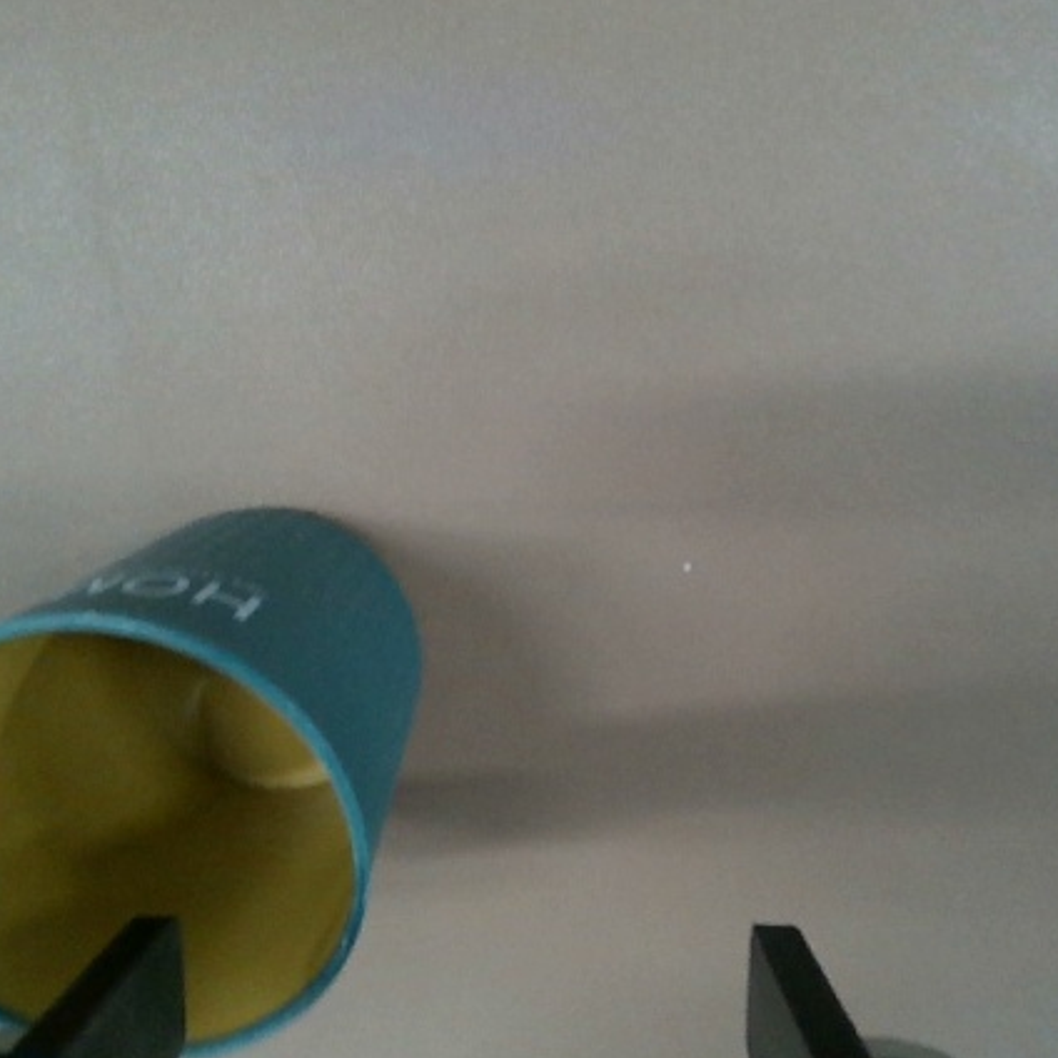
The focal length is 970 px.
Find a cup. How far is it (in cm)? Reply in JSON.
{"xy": [168, 739], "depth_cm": 24.6}
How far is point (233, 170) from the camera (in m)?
0.211
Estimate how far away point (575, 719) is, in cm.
24.7
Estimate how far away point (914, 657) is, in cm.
23.9
